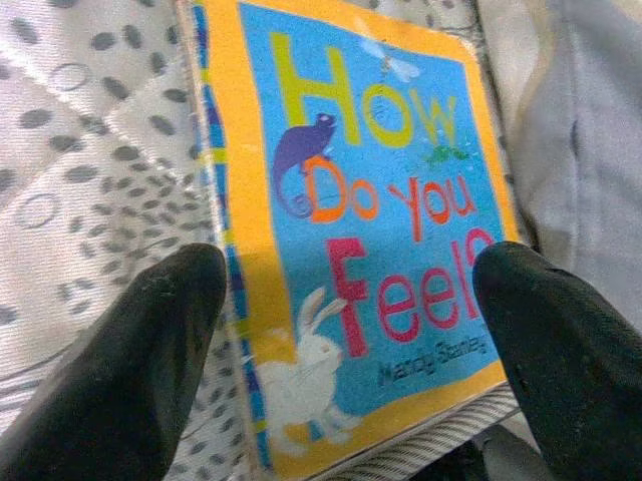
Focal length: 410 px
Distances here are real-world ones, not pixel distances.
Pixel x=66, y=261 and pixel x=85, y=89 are 2.0 inches apart.
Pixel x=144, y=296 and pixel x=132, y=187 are 2.5 inches apart.
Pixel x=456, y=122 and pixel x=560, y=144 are 2.3 inches apart.
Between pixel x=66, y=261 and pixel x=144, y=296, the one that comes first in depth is pixel x=144, y=296.
